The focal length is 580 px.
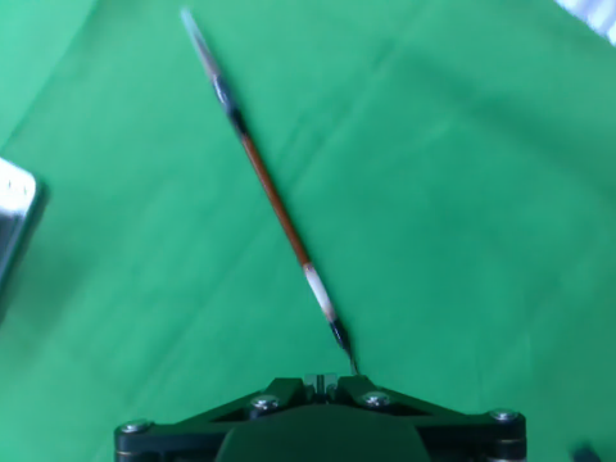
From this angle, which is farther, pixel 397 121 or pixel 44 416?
pixel 44 416

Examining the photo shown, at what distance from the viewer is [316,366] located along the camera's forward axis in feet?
1.330

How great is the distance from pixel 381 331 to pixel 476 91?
172 millimetres

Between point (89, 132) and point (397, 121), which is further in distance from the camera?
point (89, 132)

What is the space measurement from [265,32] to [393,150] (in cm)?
11.6

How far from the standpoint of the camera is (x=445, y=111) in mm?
376

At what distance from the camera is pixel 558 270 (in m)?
0.378

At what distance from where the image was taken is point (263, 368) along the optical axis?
1.345 ft

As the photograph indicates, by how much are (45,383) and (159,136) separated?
0.198 metres

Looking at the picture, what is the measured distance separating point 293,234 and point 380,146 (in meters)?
0.083

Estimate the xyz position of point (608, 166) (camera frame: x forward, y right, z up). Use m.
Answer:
(0.365, 0.193, 0.041)

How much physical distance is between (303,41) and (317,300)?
0.175 metres

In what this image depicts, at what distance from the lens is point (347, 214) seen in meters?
0.392

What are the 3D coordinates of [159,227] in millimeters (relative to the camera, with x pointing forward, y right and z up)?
(409, -103, 2)

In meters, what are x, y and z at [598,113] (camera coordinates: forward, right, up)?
(0.362, 0.184, 0.075)

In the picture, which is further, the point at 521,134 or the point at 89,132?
the point at 89,132

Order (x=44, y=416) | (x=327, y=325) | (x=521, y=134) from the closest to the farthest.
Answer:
(x=521, y=134)
(x=327, y=325)
(x=44, y=416)

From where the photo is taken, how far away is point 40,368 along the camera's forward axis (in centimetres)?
43.0

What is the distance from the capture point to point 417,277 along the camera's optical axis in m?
0.390

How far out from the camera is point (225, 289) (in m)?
0.408

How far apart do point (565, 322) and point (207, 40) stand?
30.4 centimetres

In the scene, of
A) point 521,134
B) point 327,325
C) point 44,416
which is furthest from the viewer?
point 44,416

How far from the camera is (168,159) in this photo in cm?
40.3
